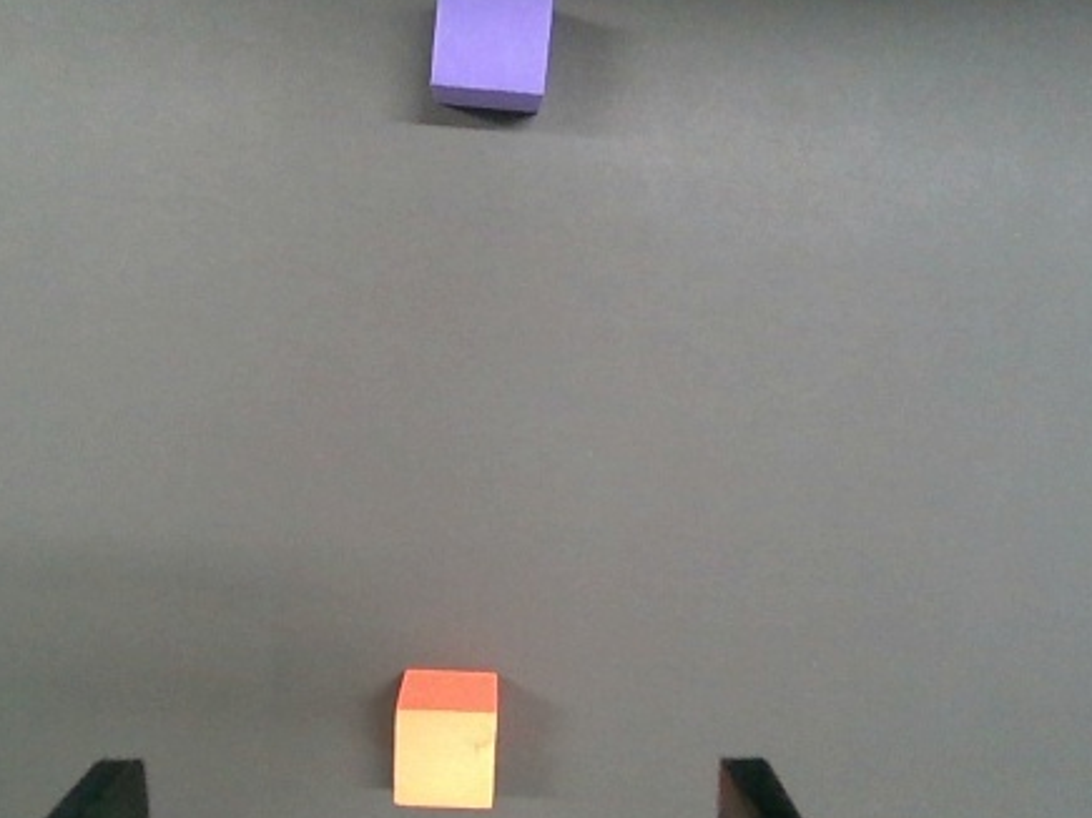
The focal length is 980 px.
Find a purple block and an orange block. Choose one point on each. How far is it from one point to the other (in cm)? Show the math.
Purple block: at (493, 41), depth ≈ 51.8 cm
Orange block: at (445, 741), depth ≈ 58.0 cm
Gap across the image ≈ 39.4 cm
Depth gap = 58.0 - 51.8 = 6.2 cm
Total distance = √(gap across the image² + depth gap²) = √(39.4² + 6.2²) = 39.9 cm
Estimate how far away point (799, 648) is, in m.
0.628
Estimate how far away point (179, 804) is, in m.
0.655
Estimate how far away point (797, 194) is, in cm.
58.0
